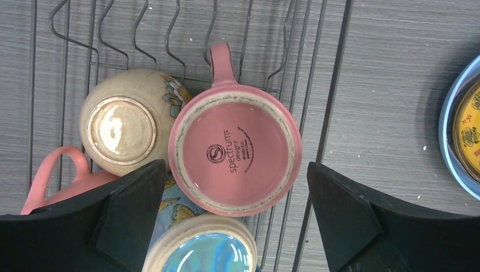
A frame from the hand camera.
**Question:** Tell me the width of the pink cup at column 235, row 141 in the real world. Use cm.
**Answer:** 8.2 centimeters wide.

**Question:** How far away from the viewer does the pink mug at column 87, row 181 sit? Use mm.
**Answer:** About 237 millimeters from the camera.

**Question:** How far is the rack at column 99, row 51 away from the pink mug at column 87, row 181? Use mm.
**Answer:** Just about 147 millimeters.

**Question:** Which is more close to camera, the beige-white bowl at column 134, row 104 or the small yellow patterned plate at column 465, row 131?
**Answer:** It's the beige-white bowl.

